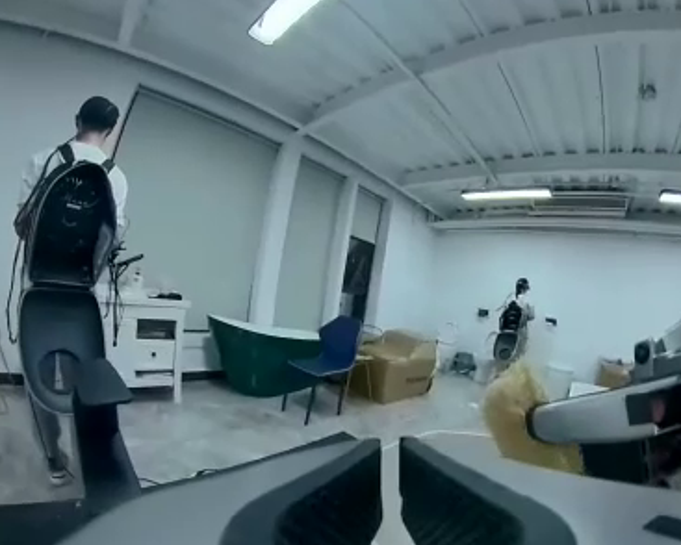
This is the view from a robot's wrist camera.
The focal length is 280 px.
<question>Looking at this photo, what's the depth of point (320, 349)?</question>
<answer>256.3 cm</answer>
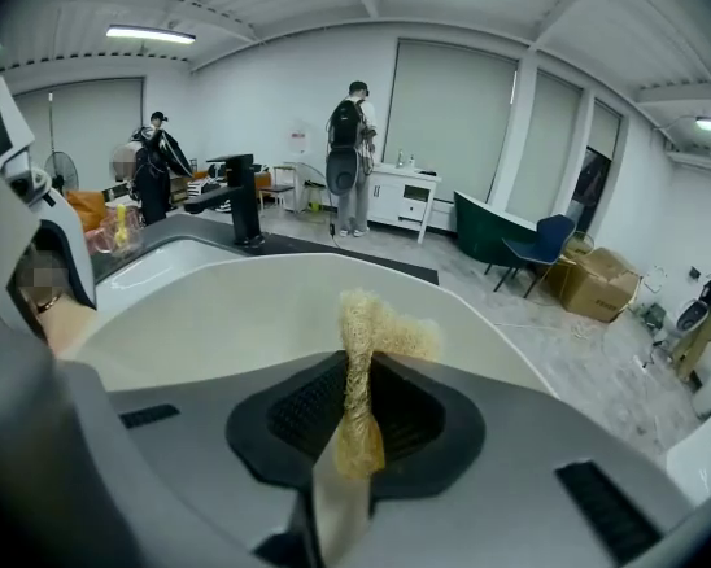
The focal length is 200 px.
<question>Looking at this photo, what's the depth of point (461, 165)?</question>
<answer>213.5 cm</answer>
